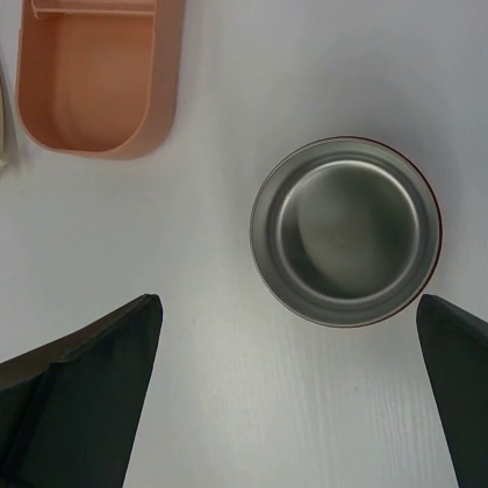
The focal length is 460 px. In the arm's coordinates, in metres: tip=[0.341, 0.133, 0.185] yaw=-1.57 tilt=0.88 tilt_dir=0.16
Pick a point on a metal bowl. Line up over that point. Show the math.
Metal bowl: at (346, 232)
Spot straight below the gripper: (339, 273)
Error right in the image ≈ 0.005 m
Error up in the image ≈ 0.028 m
Image right, in the arm's axes = (cos(yaw), sin(yaw)) = (cos(-1.57), sin(-1.57)) = (0.001, -1.000)
Image up, in the arm's axes = (-sin(yaw), cos(yaw)) = (1.000, 0.001)
Move = error right × image right + error up × image up = 0.005 × (0.001, -1.000) + 0.028 × (1.000, 0.001) = (0.028, -0.005) m
Goal = tip + move = (0.341, 0.133) + (0.028, -0.005) = (0.369, 0.128) m
Distance to move = √(0.028² + (-0.005)²) = 0.028 m
Lined up to begin with (within 0.02 m)? 0.028 ≥ 0.02, so no
